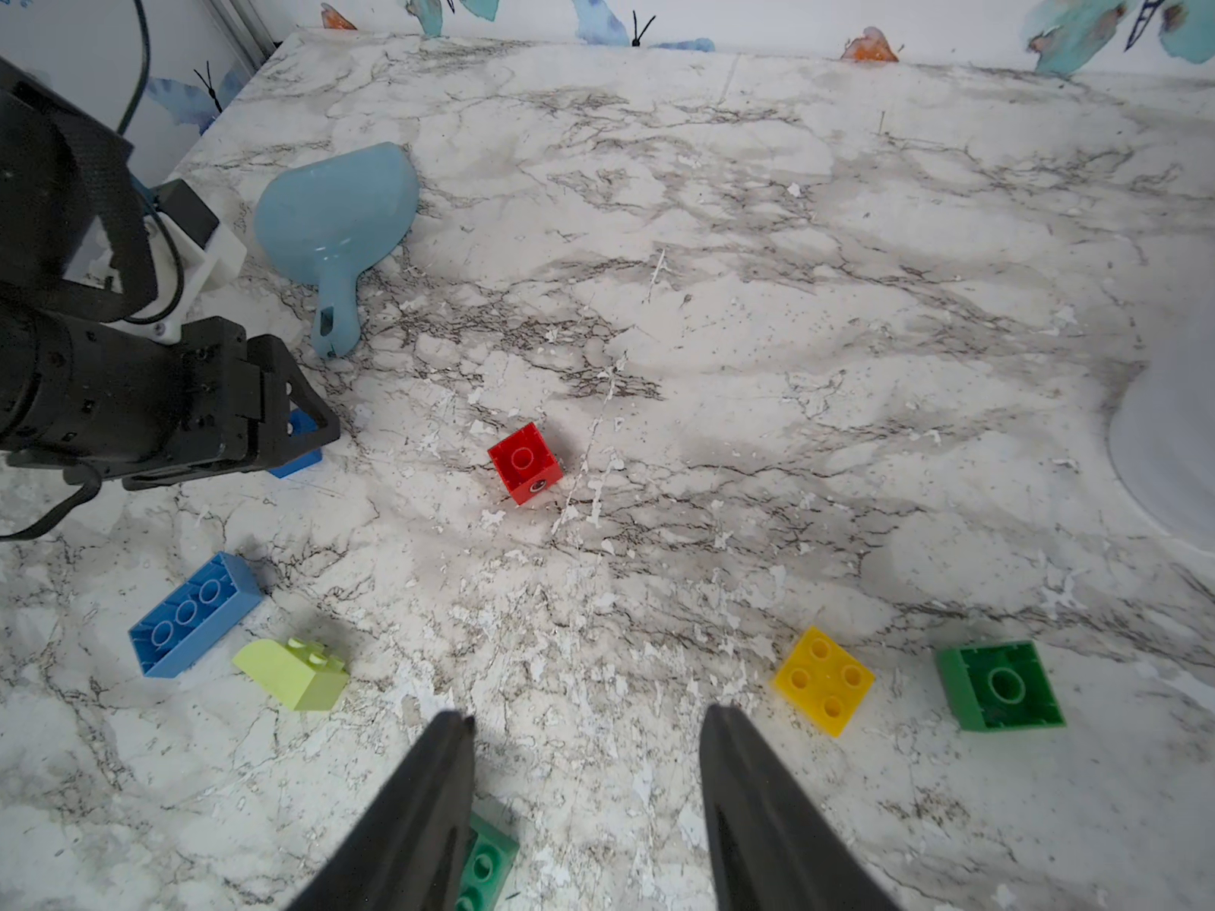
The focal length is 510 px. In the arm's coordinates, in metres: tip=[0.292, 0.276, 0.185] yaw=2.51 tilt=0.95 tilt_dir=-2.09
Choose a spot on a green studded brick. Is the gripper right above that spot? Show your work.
Green studded brick: at (491, 860)
Going straight down, the gripper lands at: (634, 740)
Error right in the picture ≈ -0.066 m
Error up in the picture ≈ -0.044 m
Picture right, in the arm's axes = (cos(yaw), sin(yaw)) = (cos(2.51), sin(2.51)) = (-0.807, 0.590)
Picture up, in the arm's axes = (-sin(yaw), cos(yaw)) = (-0.590, -0.807)
Move = error right * picture right + error up * picture up = -0.066 * (-0.807, 0.590) + (-0.044) * (-0.590, -0.807) = (0.079, -0.003) m
New position = tip + move = (0.292, 0.276) + (0.079, -0.003) = (0.371, 0.273) m
Distance to move = sqrt(0.079^2 + (-0.003)^2) = 0.079 m
Lined up (within 0.02 m)? 0.079 >= 0.02, so no
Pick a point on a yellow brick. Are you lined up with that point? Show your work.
Yellow brick: at (824, 682)
Going straight down, the gripper lands at: (634, 740)
Error right in the picture ≈ 0.088 m
Error up in the picture ≈ 0.022 m
Picture right, in the arm's axes = (cos(yaw), sin(yaw)) = (cos(2.51), sin(2.51)) = (-0.807, 0.590)
Picture up, in the arm's axes = (-sin(yaw), cos(yaw)) = (-0.590, -0.807)
Move = error right * picture right + error up * picture up = 0.088 * (-0.807, 0.590) + 0.022 * (-0.590, -0.807) = (-0.084, 0.034) m
New position = tip + move = (0.292, 0.276) + (-0.084, 0.034) = (0.208, 0.310) m
Distance to move = sqrt((-0.084)^2 + 0.034^2) = 0.091 m
Lined up (within 0.02 m)? 0.091 >= 0.02, so no
